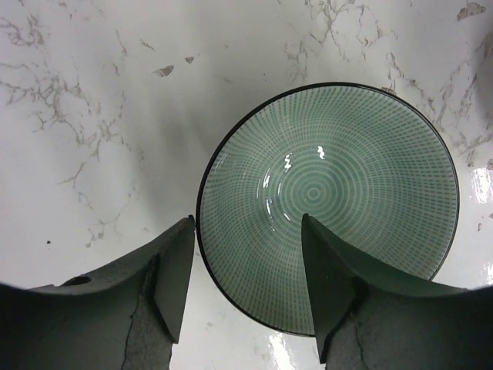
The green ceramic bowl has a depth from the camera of sixteen centimetres.
